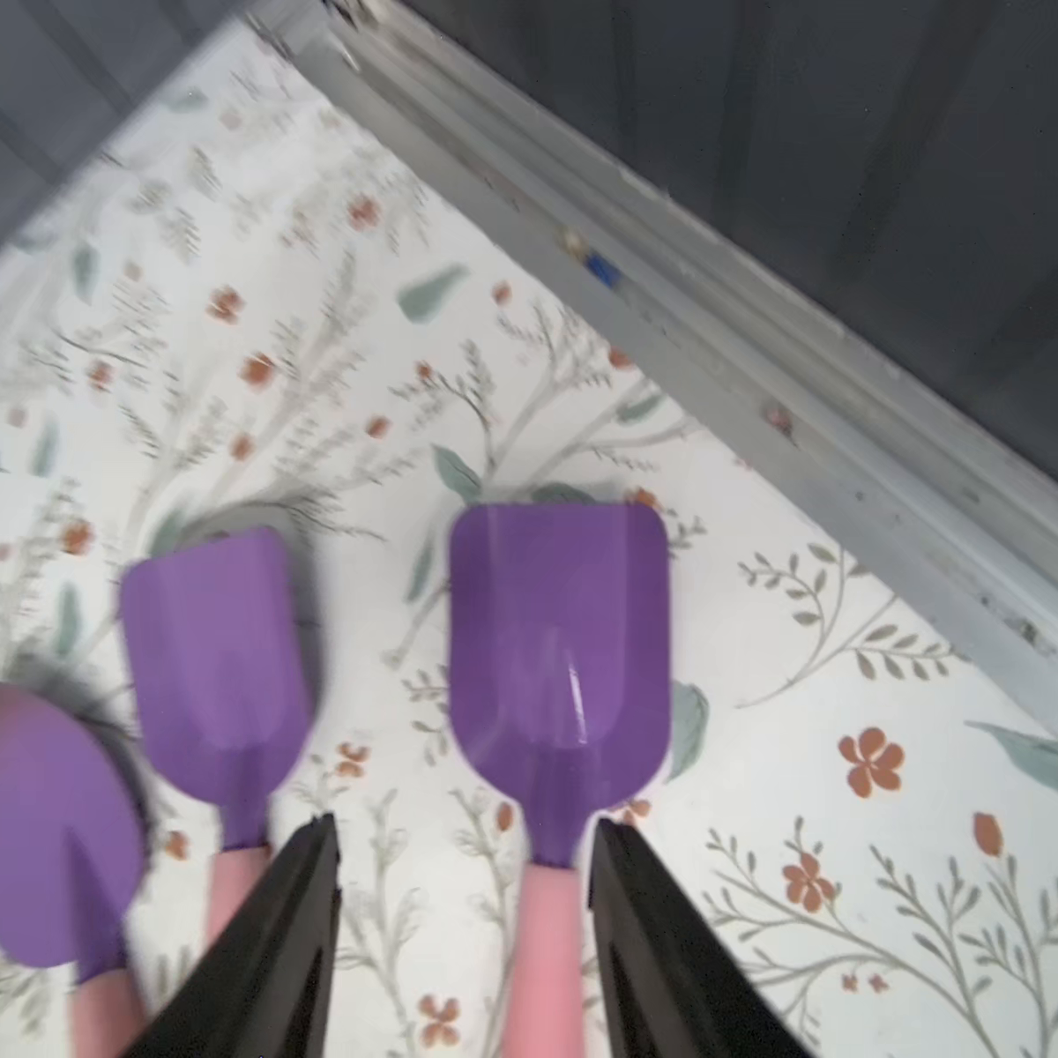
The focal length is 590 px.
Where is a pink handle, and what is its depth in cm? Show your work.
Position in the image: (547, 994)
Edges: (513, 961), (580, 961)
Size in pixels = 580 - 513 = 67 px
Physical size ≈ 1.9 cm
Depth = focal length · physical size / size in pixels = 590 · 1.9 / 67 = 16.7 cm
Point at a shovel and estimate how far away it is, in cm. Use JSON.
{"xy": [53, 828], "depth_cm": 22.5}
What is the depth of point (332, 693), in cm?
21.7
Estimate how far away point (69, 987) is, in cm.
21.6
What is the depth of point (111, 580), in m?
0.256
